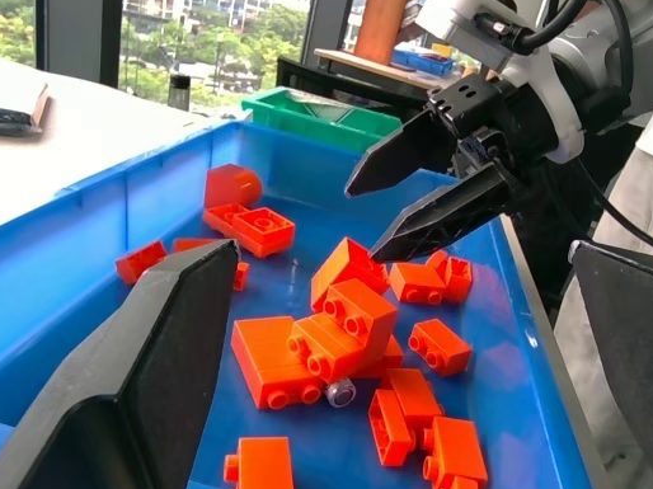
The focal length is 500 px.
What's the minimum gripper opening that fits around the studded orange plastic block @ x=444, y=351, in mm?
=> 23
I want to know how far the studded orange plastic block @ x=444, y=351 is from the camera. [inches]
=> 10.7
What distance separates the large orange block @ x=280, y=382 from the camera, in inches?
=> 8.7
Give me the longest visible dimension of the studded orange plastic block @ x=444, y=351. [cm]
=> 3.6
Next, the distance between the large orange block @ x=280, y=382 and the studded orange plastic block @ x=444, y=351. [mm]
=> 95
